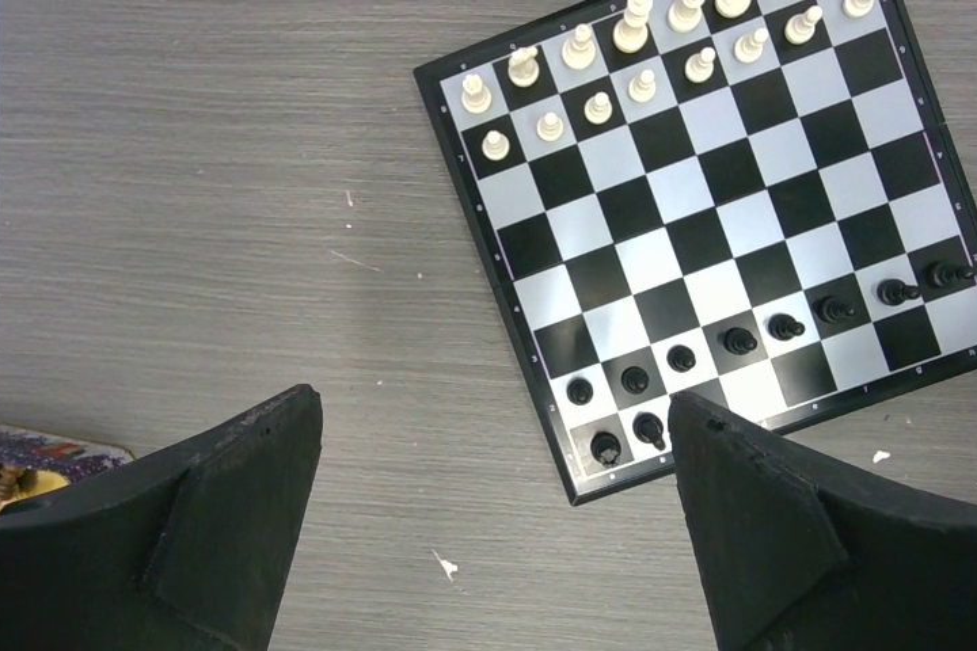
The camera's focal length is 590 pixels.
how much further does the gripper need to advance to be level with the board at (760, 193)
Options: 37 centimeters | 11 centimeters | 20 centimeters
20 centimeters
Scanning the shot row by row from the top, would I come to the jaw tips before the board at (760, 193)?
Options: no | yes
no
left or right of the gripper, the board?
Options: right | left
right
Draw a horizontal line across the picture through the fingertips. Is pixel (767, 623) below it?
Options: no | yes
yes
